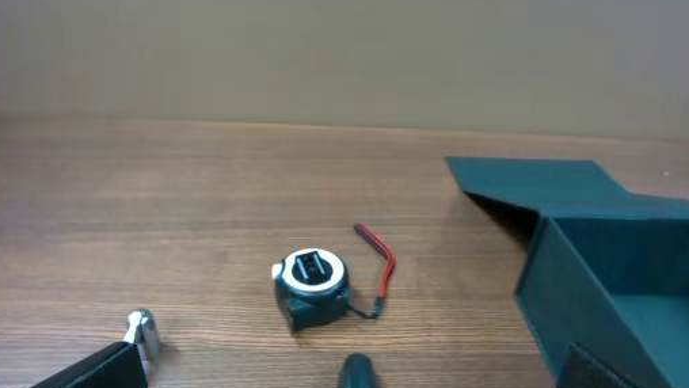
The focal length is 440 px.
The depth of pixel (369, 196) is 46.8 cm.
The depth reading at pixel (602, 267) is 33.7 cm.
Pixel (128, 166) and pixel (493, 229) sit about 39.8 cm from each other.
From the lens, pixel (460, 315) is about 33.0 cm away.
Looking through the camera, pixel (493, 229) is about 42.5 cm away.
